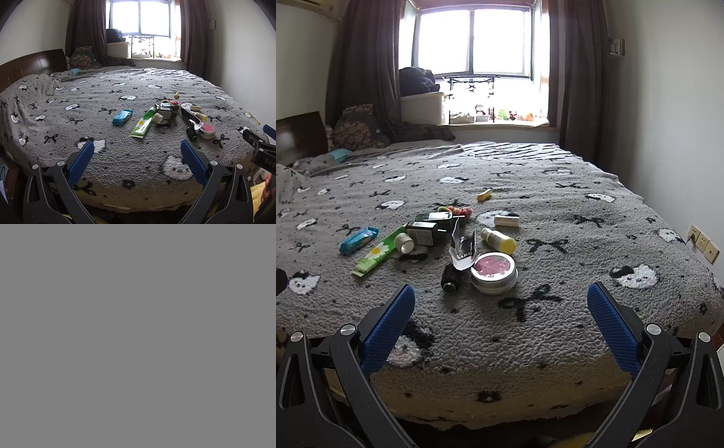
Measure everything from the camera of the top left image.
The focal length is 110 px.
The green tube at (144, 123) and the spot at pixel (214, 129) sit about 25 cm from each other.
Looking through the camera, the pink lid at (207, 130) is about 29 cm away.
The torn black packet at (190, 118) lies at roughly 36 cm from the camera.
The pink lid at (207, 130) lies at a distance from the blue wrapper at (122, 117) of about 30 cm.
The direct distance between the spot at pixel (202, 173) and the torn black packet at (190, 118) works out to 33 cm.
